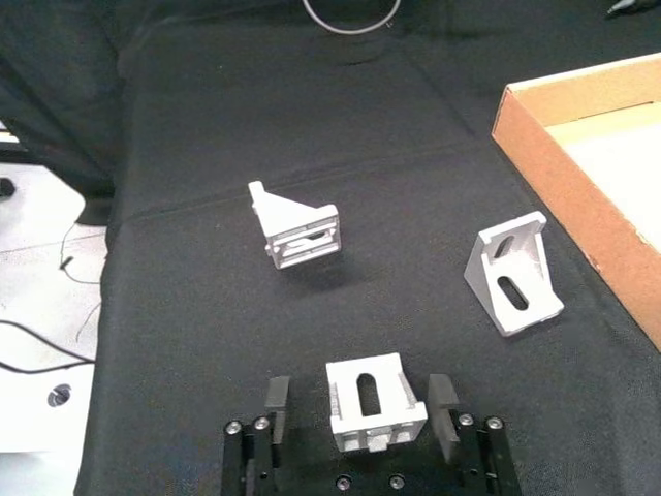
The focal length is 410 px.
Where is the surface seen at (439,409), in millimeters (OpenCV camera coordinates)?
(40, 58, 147)

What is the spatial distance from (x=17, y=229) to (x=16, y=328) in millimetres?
359

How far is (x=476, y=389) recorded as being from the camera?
193 millimetres

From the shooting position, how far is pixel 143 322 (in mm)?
220

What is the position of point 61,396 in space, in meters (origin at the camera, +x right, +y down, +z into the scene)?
(-0.442, 0.243, 0.664)

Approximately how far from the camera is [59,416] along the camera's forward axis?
651 mm

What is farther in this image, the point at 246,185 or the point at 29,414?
the point at 29,414

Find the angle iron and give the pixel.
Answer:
(374, 414)

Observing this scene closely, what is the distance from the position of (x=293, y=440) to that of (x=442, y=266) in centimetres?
12.2

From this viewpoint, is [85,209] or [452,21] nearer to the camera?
[452,21]

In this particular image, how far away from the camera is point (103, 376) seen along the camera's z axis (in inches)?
8.12

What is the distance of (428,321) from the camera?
8.39 inches

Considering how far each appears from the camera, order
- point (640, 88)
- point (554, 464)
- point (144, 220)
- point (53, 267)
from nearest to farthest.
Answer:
point (554, 464)
point (144, 220)
point (640, 88)
point (53, 267)

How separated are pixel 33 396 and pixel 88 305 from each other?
432 mm

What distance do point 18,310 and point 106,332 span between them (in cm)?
111.4

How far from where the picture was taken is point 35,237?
1.217m

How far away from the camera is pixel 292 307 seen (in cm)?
22.2

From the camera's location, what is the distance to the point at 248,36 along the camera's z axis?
39.1 cm
